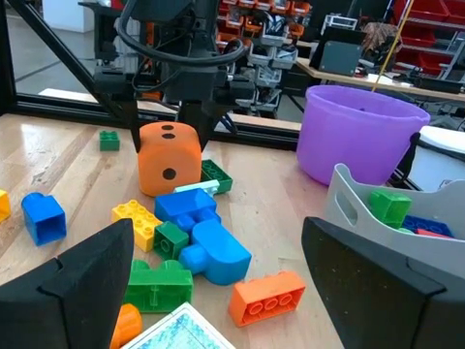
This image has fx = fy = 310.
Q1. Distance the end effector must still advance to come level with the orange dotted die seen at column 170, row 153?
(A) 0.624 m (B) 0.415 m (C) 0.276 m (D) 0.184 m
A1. (C)

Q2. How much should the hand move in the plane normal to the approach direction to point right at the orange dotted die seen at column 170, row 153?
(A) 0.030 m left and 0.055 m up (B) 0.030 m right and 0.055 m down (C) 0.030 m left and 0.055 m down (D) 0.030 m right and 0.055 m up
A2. (C)

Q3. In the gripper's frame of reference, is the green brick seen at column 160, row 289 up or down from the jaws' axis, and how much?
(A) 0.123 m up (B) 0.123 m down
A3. (B)

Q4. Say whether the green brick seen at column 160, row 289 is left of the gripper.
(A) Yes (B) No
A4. (A)

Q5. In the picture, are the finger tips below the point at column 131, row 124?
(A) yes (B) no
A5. (A)

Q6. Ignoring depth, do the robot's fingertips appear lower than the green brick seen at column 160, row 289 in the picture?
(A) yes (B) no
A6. (B)

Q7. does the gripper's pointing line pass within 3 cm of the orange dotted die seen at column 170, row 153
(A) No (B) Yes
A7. (A)

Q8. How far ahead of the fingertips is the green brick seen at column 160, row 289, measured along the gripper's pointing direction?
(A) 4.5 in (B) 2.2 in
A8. (A)

